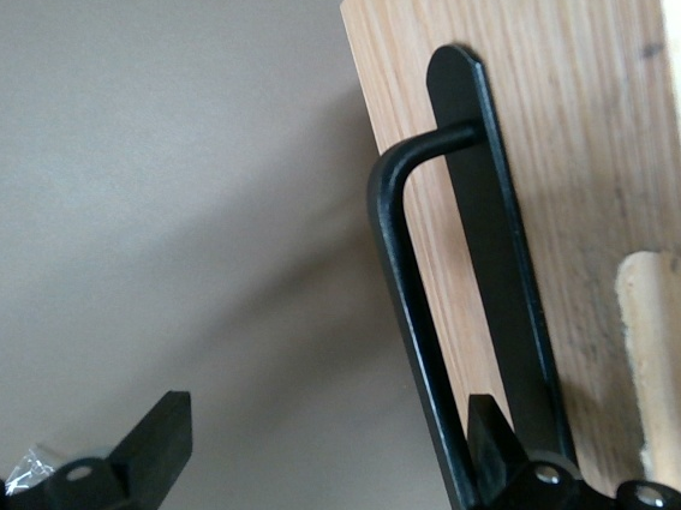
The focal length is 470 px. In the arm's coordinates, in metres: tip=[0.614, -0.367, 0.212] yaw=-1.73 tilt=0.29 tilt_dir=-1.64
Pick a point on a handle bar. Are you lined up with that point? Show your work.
Handle bar: pixel (410, 295)
Spot straight below the gripper: (265, 260)
Error right in the image ≈ 0.014 m
Error up in the image ≈ 0.041 m (measured parallel to the ground, though from here the point appears below the landing spot)
Image right, in the arm's axes = (cos(yaw), sin(yaw)) = (cos(-1.73), sin(-1.73)) = (-0.159, -0.987)
Image up, in the arm's axes = (-sin(yaw), cos(yaw)) = (0.987, -0.159)
Move = error right · image right + error up · image up = 0.014 · (-0.159, -0.987) + 0.041 · (0.987, -0.159) = (0.038, -0.020) m
Goal = tip + move = (0.614, -0.367) + (0.038, -0.020) = (0.652, -0.387) m
Distance to move = √(0.038² + (-0.020)²) = 0.043 m
Lined up (within 0.02 m)? 0.043 ≥ 0.02, so no
